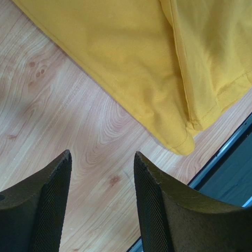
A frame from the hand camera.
The lateral move that lines the hand up with the shirt located at (149, 52) is 4.8 cm to the right.
The forward distance from the fingertips along the approach axis to the shirt located at (149, 52) is 13.4 cm.
